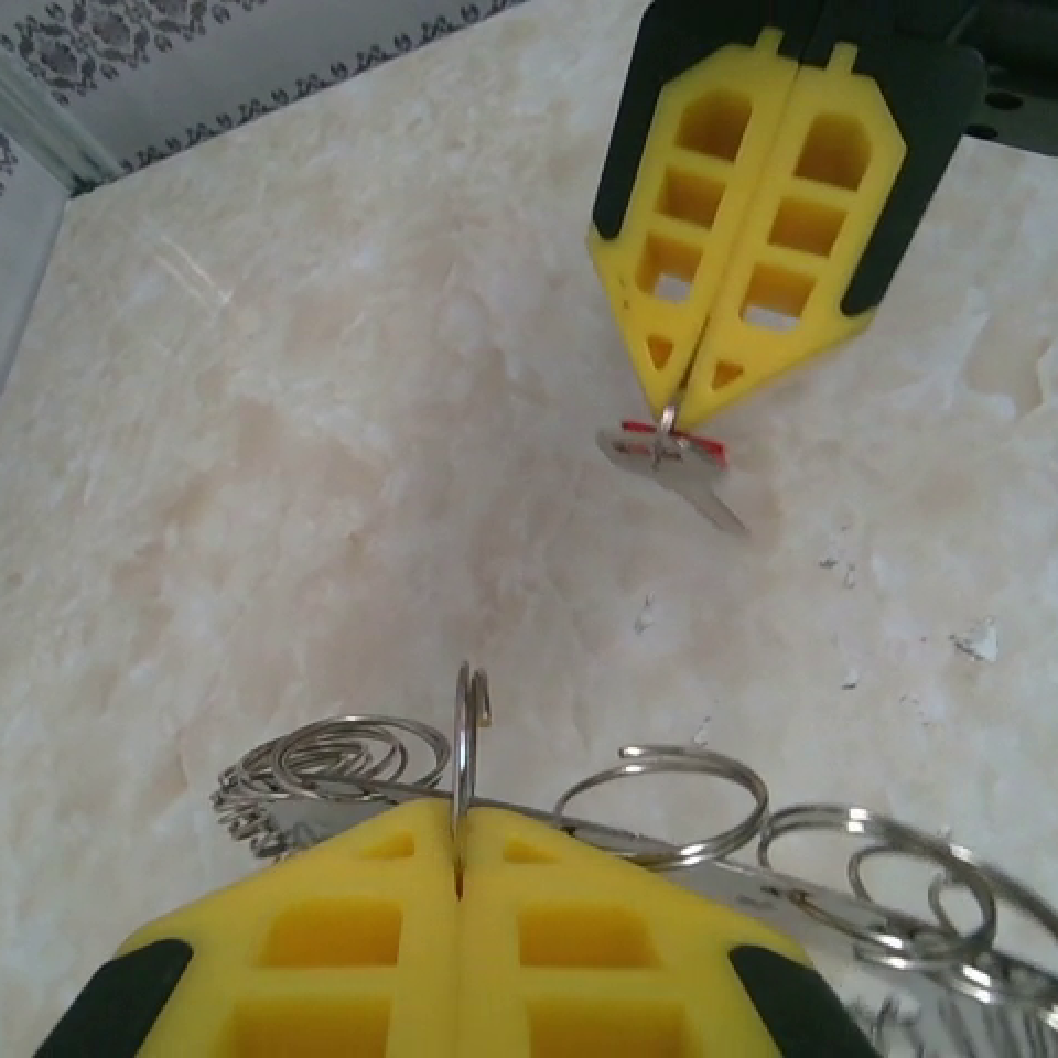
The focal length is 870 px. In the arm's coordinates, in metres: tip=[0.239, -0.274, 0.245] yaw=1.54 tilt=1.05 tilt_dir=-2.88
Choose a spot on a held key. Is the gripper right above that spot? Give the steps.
Held key: pixel (691, 459)
Going straight down, the gripper lands at: (784, 975)
Offset right in the image ≈ 0.021 m (measured parallel to the ground, though from here the point appears left of the landing spot)
Offset up in the image ≈ 0.082 m
Image right, in the arm's axes = (cos(yaw), sin(yaw)) = (cos(1.54), sin(1.54)) = (0.031, 1.000)
Image up, in the arm's axes = (-sin(yaw), cos(yaw)) = (-1.000, 0.031)
Move = offset right × image right + offset up × image up = 0.021 × (0.031, 1.000) + 0.082 × (-1.000, 0.031) = (-0.081, 0.024) m
New position = tip + move = (0.239, -0.274) + (-0.081, 0.024) = (0.158, -0.250) m
Length of the move = √((-0.081)² + 0.024²) = 0.084 m
Lined up (within 0.02 m)? 0.084 ≥ 0.02, so no
